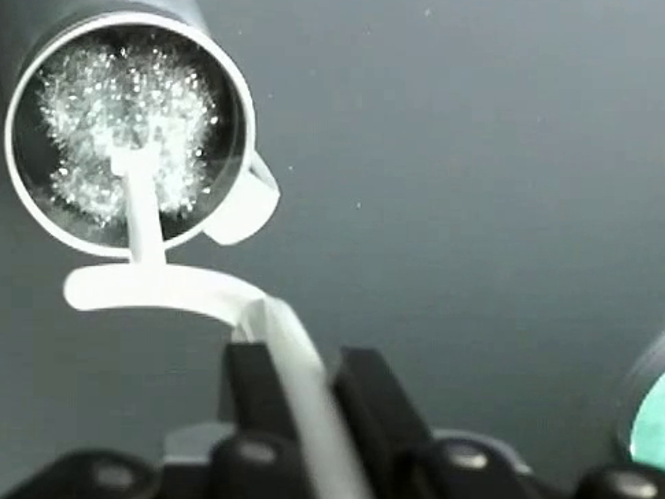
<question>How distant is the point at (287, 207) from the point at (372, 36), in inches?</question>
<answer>4.3 inches</answer>
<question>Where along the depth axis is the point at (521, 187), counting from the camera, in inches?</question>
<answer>25.6 inches</answer>
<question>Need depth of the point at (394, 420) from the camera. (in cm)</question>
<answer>14.6 centimeters</answer>
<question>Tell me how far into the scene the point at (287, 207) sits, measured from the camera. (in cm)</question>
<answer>61.5 centimeters</answer>
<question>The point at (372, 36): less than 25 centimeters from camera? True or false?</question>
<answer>false</answer>
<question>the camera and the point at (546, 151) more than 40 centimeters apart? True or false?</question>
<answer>true</answer>
